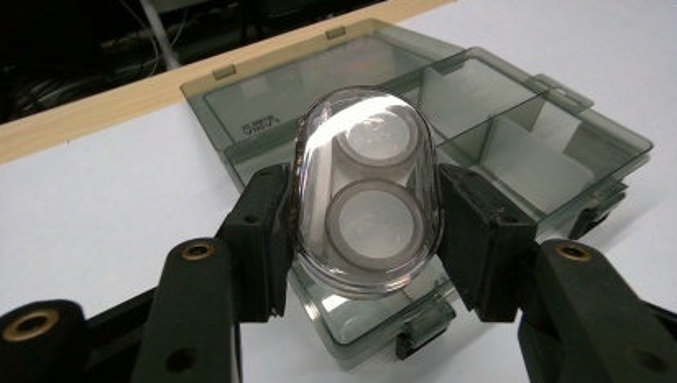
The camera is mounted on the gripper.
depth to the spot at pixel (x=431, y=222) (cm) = 9.0
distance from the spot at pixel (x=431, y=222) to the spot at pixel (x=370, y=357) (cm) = 10.2
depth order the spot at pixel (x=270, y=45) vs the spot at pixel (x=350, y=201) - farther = spot at pixel (x=270, y=45)
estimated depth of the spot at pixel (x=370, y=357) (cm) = 16.4
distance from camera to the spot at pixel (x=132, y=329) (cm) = 6.7
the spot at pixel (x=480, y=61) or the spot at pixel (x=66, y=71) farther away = spot at pixel (x=66, y=71)
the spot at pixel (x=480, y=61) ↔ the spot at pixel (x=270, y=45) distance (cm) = 24.6
